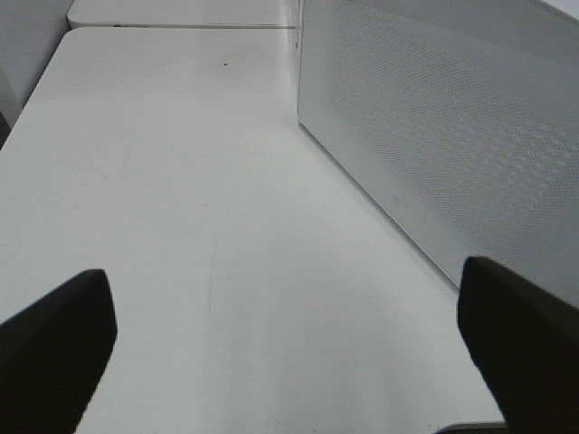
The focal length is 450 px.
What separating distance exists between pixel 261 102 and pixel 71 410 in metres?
0.510

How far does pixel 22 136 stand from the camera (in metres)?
0.529

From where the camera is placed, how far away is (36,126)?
0.541 metres

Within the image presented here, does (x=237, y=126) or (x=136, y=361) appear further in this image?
(x=237, y=126)

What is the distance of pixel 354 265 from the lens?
0.418 meters

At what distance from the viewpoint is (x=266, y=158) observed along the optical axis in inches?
20.12

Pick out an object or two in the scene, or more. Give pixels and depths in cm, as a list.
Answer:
- microwave door (434, 118): 34.5 cm

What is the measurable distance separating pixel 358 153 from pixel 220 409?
0.267m

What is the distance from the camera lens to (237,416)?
330 mm

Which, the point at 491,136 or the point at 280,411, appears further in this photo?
the point at 280,411

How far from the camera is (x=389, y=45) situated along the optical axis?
1.176 feet

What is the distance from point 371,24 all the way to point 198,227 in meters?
0.244

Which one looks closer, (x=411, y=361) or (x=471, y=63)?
(x=471, y=63)

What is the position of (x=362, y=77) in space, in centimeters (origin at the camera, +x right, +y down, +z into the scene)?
(6.7, -10.8, 40.3)

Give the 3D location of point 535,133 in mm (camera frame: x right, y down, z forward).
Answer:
(151, -39, 275)

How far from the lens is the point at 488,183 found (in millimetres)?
323

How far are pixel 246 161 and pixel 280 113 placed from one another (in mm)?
96

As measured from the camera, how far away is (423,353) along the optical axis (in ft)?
1.194
